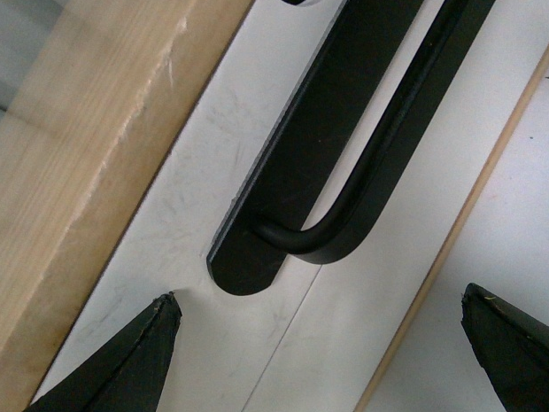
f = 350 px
the spot at pixel (281, 245) depth (from camera):
3.8in.
farther object (the spot at pixel (230, 13) | the spot at pixel (424, 229)):
The spot at pixel (424, 229).
sensor-to-spot at pixel (256, 130) distance:
4.0in.
farther one between the spot at pixel (85, 407) and the spot at pixel (106, 294):
The spot at pixel (106, 294).
measured depth of the spot at pixel (546, 78):
8.9in.
